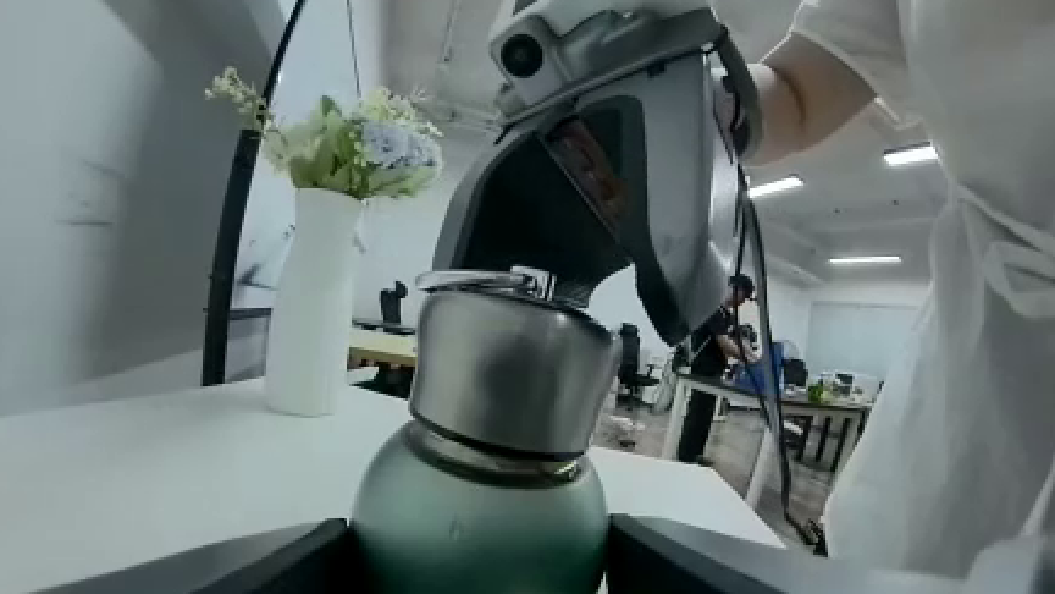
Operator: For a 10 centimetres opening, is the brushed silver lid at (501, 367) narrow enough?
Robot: Yes.
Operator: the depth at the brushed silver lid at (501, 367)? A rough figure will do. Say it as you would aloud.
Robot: Nine centimetres.
